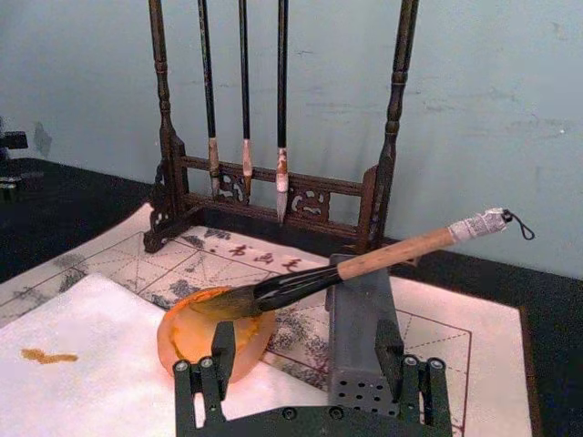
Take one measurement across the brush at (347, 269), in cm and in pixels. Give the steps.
Real size ≈ 23.0 cm
Edges: (205, 314), (511, 219)
Size in the image = √((511 - 205)² + (314 - 219)²) = 320 px
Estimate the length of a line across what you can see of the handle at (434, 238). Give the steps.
Real size ≈ 11.0 cm
Edges: (338, 270), (503, 217)
Size in the image = √((503 - 338)² + (270 - 217)²) = 173 px
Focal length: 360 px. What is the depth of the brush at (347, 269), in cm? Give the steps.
Depth = focal length × real size / size in the image = 360 × 23.0 / 320 = 25.9 cm
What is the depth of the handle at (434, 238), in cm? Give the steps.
Depth = focal length × real size / size in the image = 360 × 11.0 / 173 = 22.9 cm
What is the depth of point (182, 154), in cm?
41.6
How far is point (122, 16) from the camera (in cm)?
53.6
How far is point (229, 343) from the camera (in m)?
0.149
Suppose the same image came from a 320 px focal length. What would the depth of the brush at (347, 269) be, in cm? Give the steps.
Depth = focal length × real size / size in the image = 320 × 23.0 / 320 = 23.0 cm
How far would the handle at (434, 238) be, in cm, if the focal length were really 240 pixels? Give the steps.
Depth = focal length × real size / size in the image = 240 × 11.0 / 173 = 15.3 cm
